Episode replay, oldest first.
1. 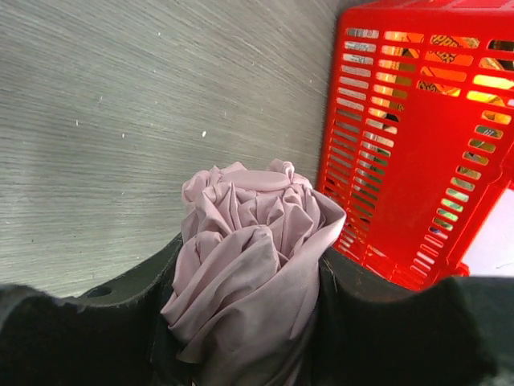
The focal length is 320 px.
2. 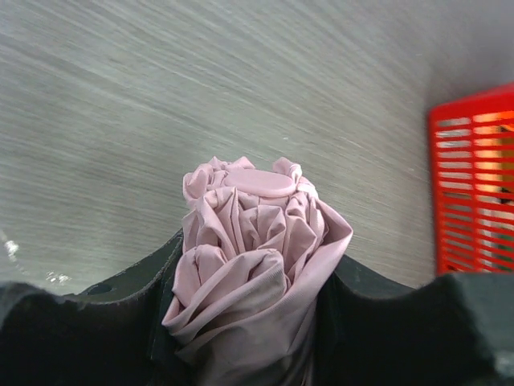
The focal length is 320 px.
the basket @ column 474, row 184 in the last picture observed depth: 400 mm
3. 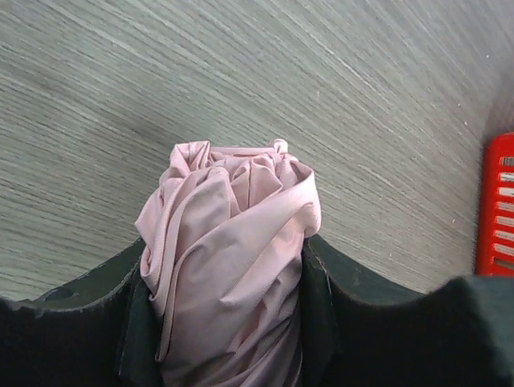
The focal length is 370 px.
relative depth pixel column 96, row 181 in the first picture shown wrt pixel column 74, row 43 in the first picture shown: 48 mm
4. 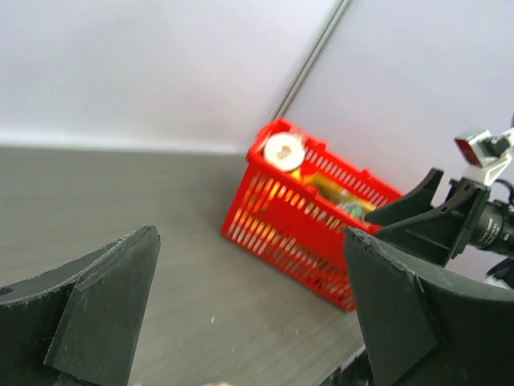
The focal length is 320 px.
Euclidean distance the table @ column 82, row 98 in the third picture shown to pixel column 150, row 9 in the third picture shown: 54 mm
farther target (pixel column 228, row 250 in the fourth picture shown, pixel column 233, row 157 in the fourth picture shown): pixel column 233, row 157 in the fourth picture shown
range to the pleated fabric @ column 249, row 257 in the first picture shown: 88 mm
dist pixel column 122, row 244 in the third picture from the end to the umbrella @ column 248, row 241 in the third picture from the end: 181 mm
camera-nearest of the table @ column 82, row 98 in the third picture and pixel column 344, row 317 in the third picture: pixel column 344, row 317 in the third picture
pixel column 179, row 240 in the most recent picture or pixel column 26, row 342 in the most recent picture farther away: pixel column 179, row 240 in the most recent picture
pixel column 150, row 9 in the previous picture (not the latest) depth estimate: 170 mm
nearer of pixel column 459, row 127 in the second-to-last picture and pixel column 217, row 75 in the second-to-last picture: pixel column 217, row 75 in the second-to-last picture
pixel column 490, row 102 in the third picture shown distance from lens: 349 mm
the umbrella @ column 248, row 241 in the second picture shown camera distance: 102 mm
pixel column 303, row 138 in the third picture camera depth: 235 mm
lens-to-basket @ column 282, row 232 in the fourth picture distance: 690 mm
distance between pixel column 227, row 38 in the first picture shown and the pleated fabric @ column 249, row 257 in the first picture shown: 237 mm
